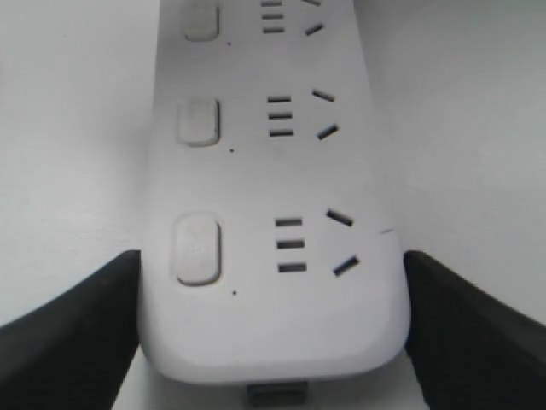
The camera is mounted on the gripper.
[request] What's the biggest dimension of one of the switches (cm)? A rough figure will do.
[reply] 2
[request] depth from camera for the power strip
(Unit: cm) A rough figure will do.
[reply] 10
